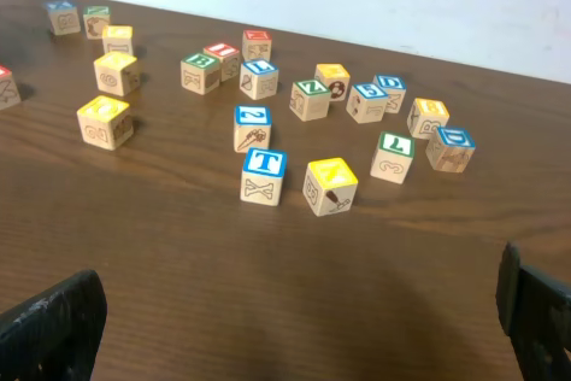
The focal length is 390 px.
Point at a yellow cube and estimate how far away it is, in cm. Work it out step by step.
Location: (329, 181)
Endpoints: (330, 158), (330, 214)
Size in pixels = 214 − 158 = 56 px
Real size ≈ 4.2 cm
Distance = focal length × real size ÷ size in pixels = 390 × 4.2 ÷ 56 = 29.2 cm
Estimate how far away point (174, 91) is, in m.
0.405
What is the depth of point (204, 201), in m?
0.292
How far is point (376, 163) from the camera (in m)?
0.335
